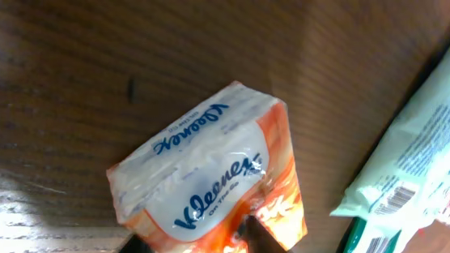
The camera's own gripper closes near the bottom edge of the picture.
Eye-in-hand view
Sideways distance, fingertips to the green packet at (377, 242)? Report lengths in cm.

14.7 centimeters right.

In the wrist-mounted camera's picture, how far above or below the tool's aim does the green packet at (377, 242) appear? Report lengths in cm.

8.9 centimeters down.

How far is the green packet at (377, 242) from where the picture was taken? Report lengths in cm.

21.2 centimeters.

